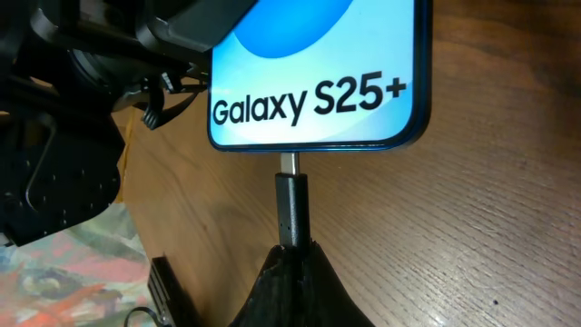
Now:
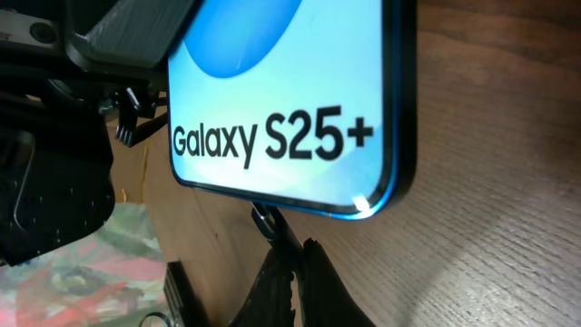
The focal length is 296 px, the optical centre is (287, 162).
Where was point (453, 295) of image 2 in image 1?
[431, 260]
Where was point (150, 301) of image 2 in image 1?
[128, 303]
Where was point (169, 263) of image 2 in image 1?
[153, 259]
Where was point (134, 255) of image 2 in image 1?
[113, 256]
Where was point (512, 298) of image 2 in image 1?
[480, 256]
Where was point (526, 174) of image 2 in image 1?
[491, 151]
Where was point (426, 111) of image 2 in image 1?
hidden
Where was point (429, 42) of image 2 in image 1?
hidden
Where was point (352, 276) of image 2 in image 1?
[341, 253]
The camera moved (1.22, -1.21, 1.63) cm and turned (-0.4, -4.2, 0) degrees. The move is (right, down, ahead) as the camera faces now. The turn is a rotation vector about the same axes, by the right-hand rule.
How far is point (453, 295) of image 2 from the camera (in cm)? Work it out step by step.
Same point in image 1: (431, 260)
Lens distortion: small
Without the rotation = (431, 260) rotated by (0.4, 4.2, 0) degrees = (458, 262)
Shift in y = 262 − 295 = -33 px
Pixels from centre = 262 − 162 = 100 px
Depth = (focal length × move down − pixels from centre × move ahead) / shift = (296 × (-1.21) − 100 × 1.63) / (-33) = (-358.16 − 163) / (-33) = -521.16 / (-33) = 15.8 cm
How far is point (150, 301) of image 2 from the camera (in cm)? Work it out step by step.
Same point in image 1: (128, 303)
Lens distortion: small
Without the rotation = (128, 303) rotated by (0.4, 4.2, 0) degrees = (155, 296)
Shift in x = 155 − 150 = 5 px, too small to triangulate
Estimated depth ≈ 100.9 cm
